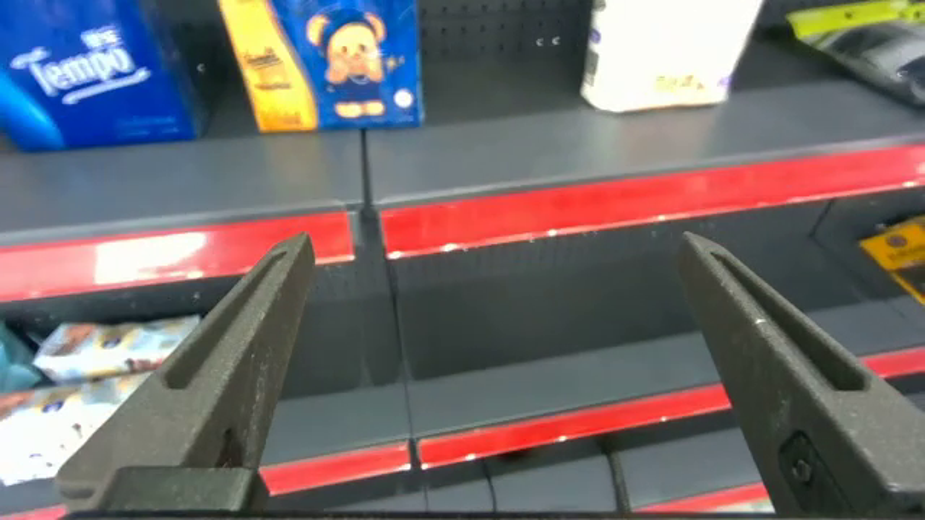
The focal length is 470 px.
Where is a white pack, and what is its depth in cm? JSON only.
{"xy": [665, 54], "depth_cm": 46.0}
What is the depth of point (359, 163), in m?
0.421
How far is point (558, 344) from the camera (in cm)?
78.7
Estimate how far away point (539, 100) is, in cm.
52.3
